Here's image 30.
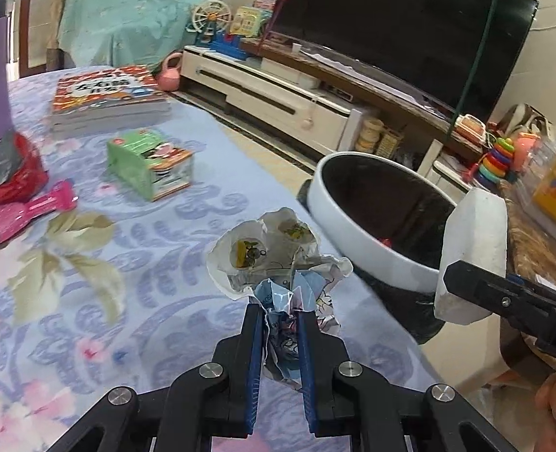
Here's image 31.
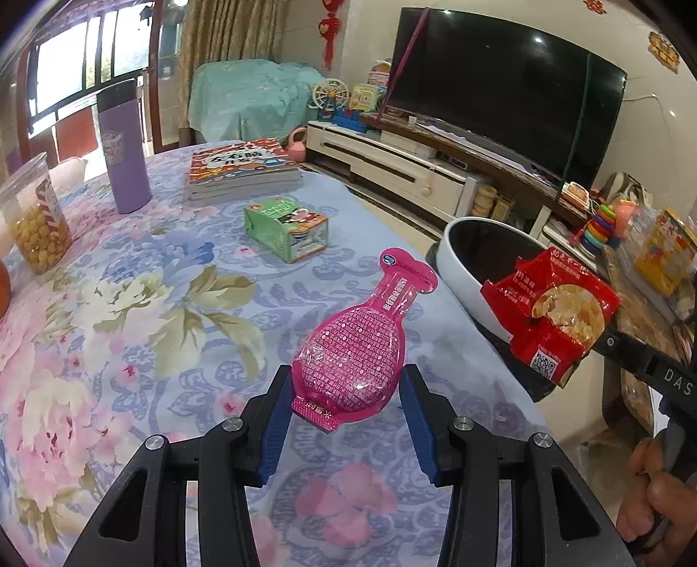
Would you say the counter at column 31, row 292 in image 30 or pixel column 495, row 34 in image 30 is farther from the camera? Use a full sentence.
Of the pair the counter at column 31, row 292 in image 30 and pixel column 495, row 34 in image 30, the one farther out is pixel column 495, row 34 in image 30.
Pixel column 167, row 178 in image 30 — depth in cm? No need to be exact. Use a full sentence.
In camera coordinates, pixel column 167, row 178 in image 30 has a depth of 25 cm.
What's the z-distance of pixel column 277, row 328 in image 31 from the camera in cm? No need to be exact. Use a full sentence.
In camera coordinates, pixel column 277, row 328 in image 31 has a depth of 20 cm.
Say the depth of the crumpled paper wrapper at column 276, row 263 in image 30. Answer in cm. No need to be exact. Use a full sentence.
The depth of the crumpled paper wrapper at column 276, row 263 in image 30 is 14 cm.
